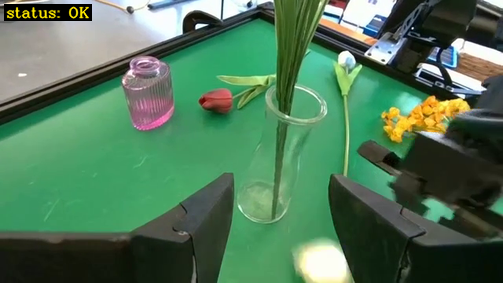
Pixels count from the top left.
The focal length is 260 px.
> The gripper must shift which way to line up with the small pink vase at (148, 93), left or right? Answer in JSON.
{"result": "left"}
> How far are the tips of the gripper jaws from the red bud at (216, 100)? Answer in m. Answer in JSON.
{"result_m": 0.267}
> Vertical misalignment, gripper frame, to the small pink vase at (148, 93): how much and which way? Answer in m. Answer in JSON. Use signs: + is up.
{"up_m": 0.009}
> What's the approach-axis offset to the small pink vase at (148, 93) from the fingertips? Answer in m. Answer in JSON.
{"result_m": 0.203}
